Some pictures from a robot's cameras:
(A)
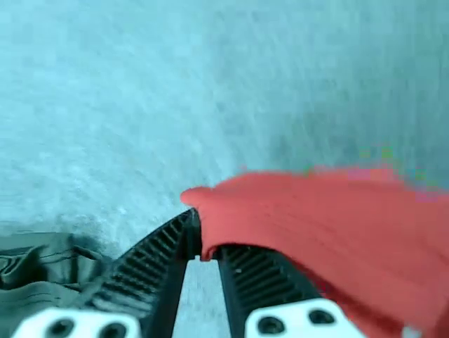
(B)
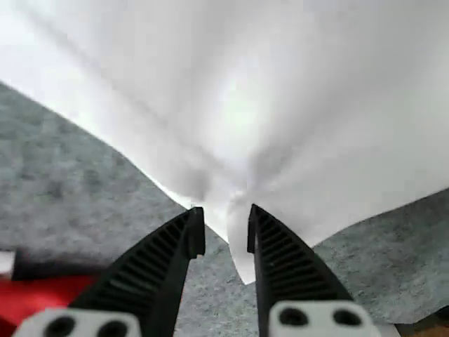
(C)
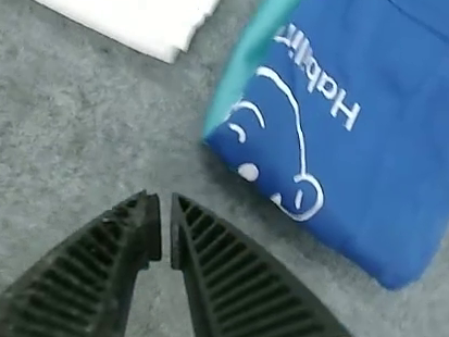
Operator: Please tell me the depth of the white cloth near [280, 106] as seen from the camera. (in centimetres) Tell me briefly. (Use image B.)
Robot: Roughly 12.0 centimetres.
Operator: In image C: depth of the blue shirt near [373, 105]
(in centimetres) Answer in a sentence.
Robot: I'd say 30.7 centimetres.
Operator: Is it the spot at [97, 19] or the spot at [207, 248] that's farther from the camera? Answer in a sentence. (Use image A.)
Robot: The spot at [97, 19] is deeper.
